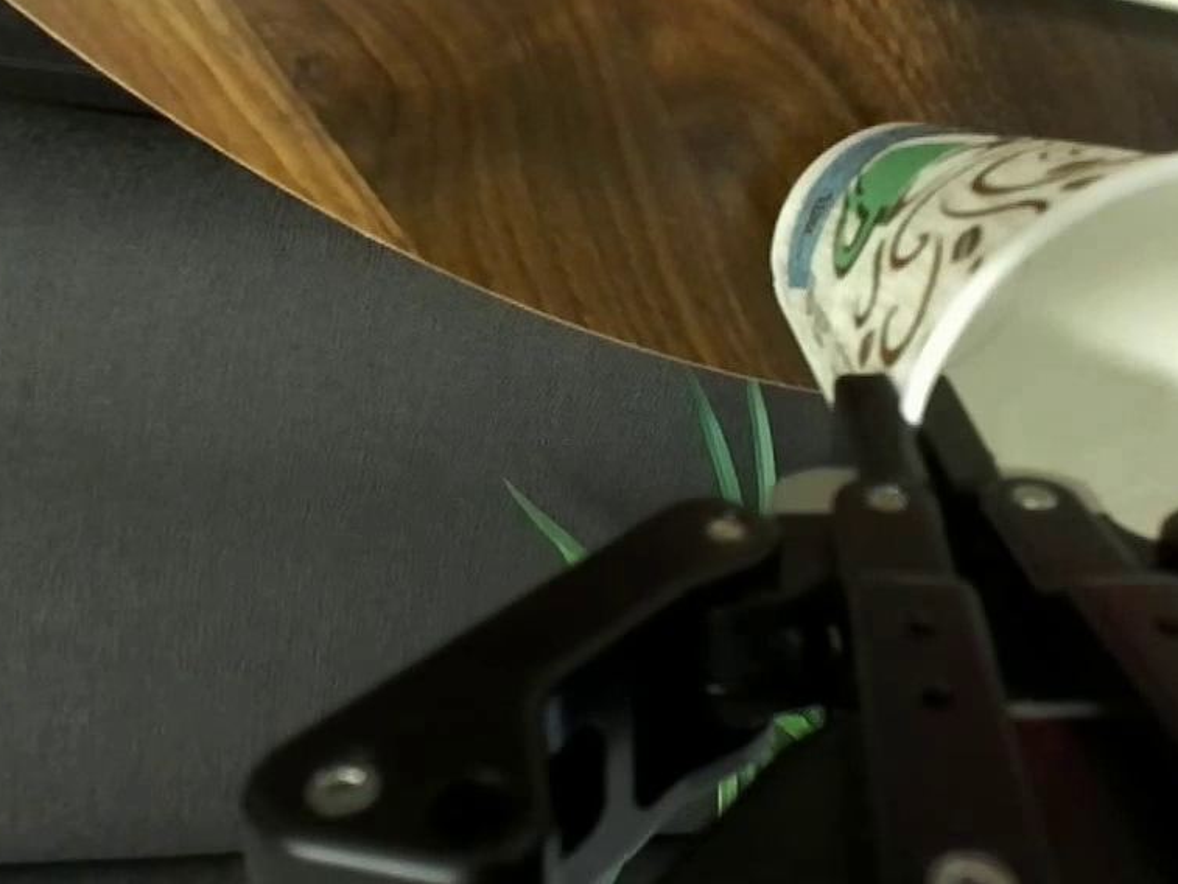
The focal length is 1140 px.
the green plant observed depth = 37.8 inches.
